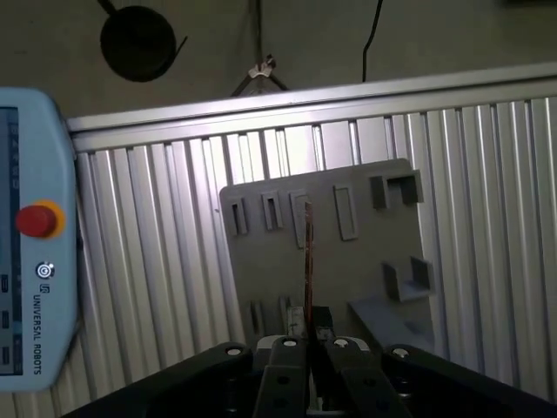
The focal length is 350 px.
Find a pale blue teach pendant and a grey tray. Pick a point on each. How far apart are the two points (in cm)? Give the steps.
Pale blue teach pendant: pixel (30, 262), depth ≈ 32.7 cm
Grey tray: pixel (365, 252), depth ≈ 37.0 cm
Difference across the image ≈ 33.2 cm
Depth difference = 37.0 - 32.7 = 4.3 cm
Straight-line distance = sqrt(difference across the image^2 + depth difference^2) = sqrt(33.2^2 + 4.3^2) = 33.5 cm
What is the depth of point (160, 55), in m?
1.115
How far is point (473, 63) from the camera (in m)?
1.185
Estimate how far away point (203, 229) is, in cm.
36.8
